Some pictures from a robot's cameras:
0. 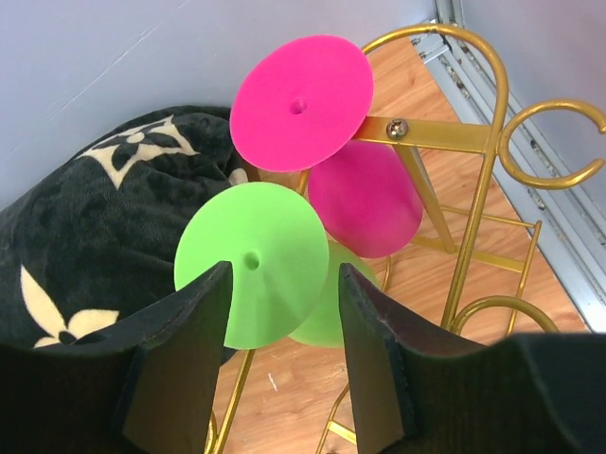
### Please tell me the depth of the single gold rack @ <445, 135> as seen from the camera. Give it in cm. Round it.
15 cm.

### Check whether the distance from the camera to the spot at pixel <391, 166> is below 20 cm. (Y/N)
N.

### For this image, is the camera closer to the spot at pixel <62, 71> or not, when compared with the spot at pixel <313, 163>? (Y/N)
N.

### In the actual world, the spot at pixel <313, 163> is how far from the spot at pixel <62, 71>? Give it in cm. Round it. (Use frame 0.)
47 cm.

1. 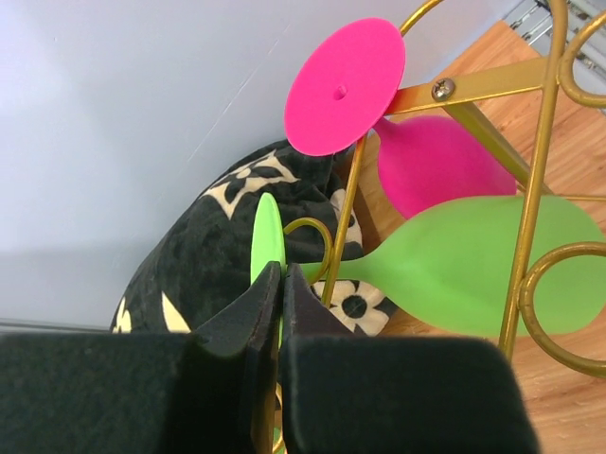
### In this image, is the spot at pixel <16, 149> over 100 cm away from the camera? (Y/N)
N.

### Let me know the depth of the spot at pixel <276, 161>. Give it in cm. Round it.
55 cm.

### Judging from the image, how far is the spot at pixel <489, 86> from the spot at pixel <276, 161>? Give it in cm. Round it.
43 cm.

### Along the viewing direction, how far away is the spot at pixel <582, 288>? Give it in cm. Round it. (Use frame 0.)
39 cm.

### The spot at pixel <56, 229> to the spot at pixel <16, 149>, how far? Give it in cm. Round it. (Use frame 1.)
19 cm.

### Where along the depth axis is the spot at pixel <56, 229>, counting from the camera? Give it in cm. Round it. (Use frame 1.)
69 cm.

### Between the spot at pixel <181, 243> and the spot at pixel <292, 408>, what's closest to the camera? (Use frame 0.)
The spot at pixel <181, 243>.

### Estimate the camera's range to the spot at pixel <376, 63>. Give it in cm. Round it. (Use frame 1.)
17 cm.

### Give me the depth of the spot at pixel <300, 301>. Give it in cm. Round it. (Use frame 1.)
10 cm.

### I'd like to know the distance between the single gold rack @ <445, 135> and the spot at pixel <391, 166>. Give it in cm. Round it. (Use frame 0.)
9 cm.

